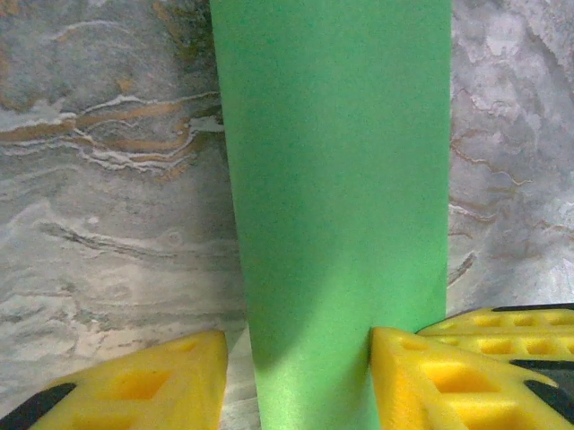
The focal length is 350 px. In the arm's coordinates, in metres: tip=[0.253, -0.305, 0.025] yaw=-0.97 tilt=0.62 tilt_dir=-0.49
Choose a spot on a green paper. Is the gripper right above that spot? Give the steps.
Green paper: pixel (335, 85)
Spot straight below the gripper: (296, 347)
Error right in the picture: about 0.002 m
Error up in the picture: about 0.065 m
Picture right, in the arm's axes = (cos(yaw), sin(yaw)) = (cos(-0.97), sin(-0.97)) = (0.565, -0.825)
Picture up, in the arm's axes = (-sin(yaw), cos(yaw)) = (0.825, 0.565)
Move = error right * picture right + error up * picture up = 0.002 * (0.565, -0.825) + 0.065 * (0.825, 0.565) = (0.055, 0.035) m
Target = tip + move = (0.253, -0.305) + (0.055, 0.035) = (0.308, -0.270) m
Distance to move = sqrt(0.055^2 + 0.035^2) = 0.065 m
Lined up (within 0.02 m)? 0.065 >= 0.02, so no
